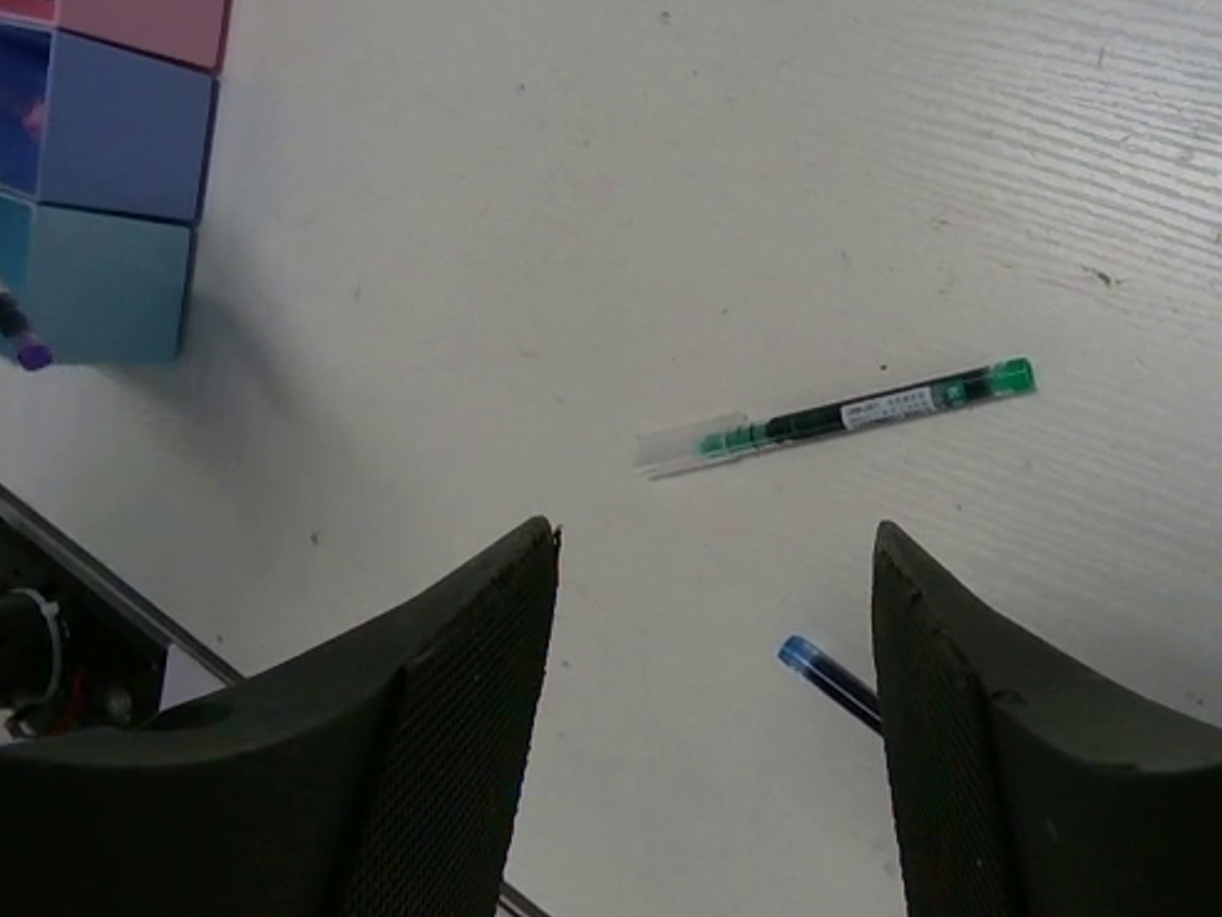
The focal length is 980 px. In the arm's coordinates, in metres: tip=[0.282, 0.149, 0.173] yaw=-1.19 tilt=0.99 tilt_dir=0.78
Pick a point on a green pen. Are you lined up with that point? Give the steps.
Green pen: pixel (721, 441)
Where the gripper would land if it went straight down: (1005, 485)
Gap right in the picture ≈ -0.096 m
Gap up in the picture ≈ 0.011 m
Picture right, in the arm's axes = (cos(yaw), sin(yaw)) = (cos(-1.19), sin(-1.19)) = (0.372, -0.928)
Picture up, in the arm's axes = (-sin(yaw), cos(yaw)) = (0.928, 0.372)
Move = gap right × picture right + gap up × picture up = -0.096 × (0.372, -0.928) + 0.011 × (0.928, 0.372) = (-0.026, 0.093) m
New position = tip + move = (0.282, 0.149) + (-0.026, 0.093) = (0.256, 0.242) m
Distance to move = √((-0.026)² + 0.093²) = 0.097 m
Lined up (within 0.02 m)? 0.097 ≥ 0.02, so no
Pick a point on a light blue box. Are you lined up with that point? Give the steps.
Light blue box: pixel (98, 282)
Where the gripper would land if it went straight down: (1005, 485)
Gap right in the picture ≈ -0.413 m
Gap up in the picture ≈ 0.081 m
Picture right, in the arm's axes = (cos(yaw), sin(yaw)) = (cos(-1.19), sin(-1.19)) = (0.372, -0.928)
Picture up, in the arm's axes = (-sin(yaw), cos(yaw)) = (0.928, 0.372)
Move = gap right × picture right + gap up × picture up = -0.413 × (0.372, -0.928) + 0.081 × (0.928, 0.372) = (-0.078, 0.413) m
New position = tip + move = (0.282, 0.149) + (-0.078, 0.413) = (0.204, 0.562) m
Distance to move = √((-0.078)² + 0.413²) = 0.420 m
Lined up (within 0.02 m)? 0.420 ≥ 0.02, so no
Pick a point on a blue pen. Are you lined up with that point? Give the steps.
Blue pen: pixel (798, 652)
Where the gripper would land if it went straight down: (1005, 485)
Gap right in the picture ≈ -0.067 m
Gap up in the picture ≈ -0.058 m
Picture right, in the arm's axes = (cos(yaw), sin(yaw)) = (cos(-1.19), sin(-1.19)) = (0.372, -0.928)
Picture up, in the arm's axes = (-sin(yaw), cos(yaw)) = (0.928, 0.372)
Move = gap right × picture right + gap up × picture up = -0.067 × (0.372, -0.928) + (-0.058) × (0.928, 0.372) = (-0.079, 0.041) m
New position = tip + move = (0.282, 0.149) + (-0.079, 0.041) = (0.203, 0.190) m
Distance to move = √((-0.079)² + 0.041²) = 0.089 m
Lined up (within 0.02 m)? 0.089 ≥ 0.02, so no
